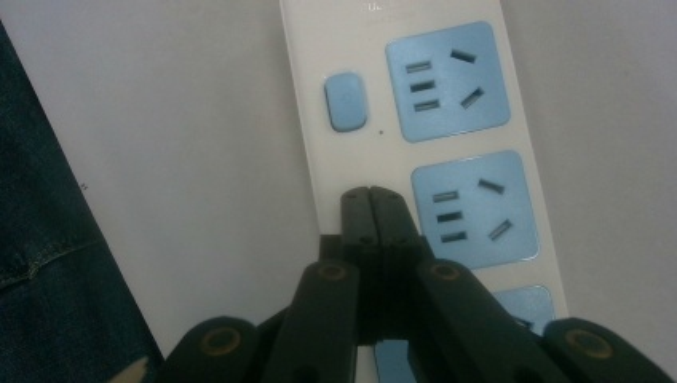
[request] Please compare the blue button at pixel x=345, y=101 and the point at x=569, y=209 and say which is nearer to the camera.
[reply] the blue button at pixel x=345, y=101
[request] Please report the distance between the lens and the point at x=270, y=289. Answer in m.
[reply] 0.139 m
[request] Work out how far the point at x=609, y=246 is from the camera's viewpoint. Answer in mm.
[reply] 131 mm
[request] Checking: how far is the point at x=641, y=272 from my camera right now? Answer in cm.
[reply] 12.9 cm
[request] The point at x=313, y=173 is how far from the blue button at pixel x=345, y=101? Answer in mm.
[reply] 25 mm
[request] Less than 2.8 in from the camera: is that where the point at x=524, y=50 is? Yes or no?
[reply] no
